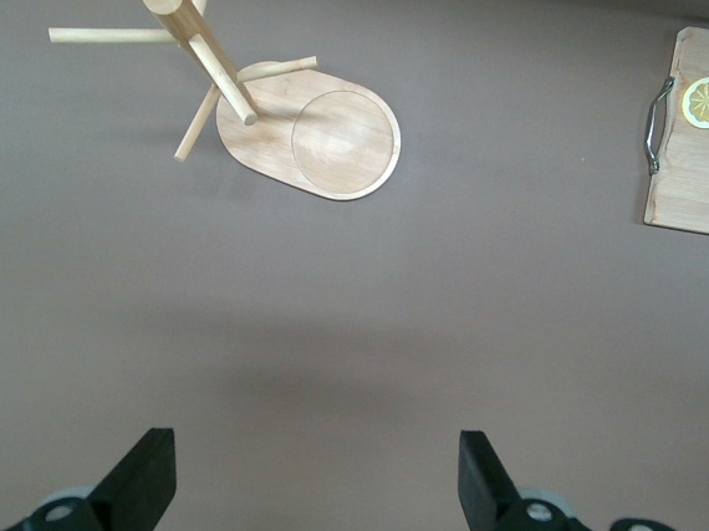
**What is the depth value of pixel (37, 310)? (Unit: mm)**
571

**What's the distance to pixel (510, 501) from the camera position? (Unit: mm)**
113

**What's the range from the camera to pixel (435, 401)? (Unit: mm)**
606

**distance camera pixel (591, 251)
(Unit: mm)**
598

**Q: distance between pixel (37, 310) and pixel (256, 516)? (Unit: mm)**
370

**Estimate the distance between the camera and pixel (256, 516). (Unit: mm)**
609

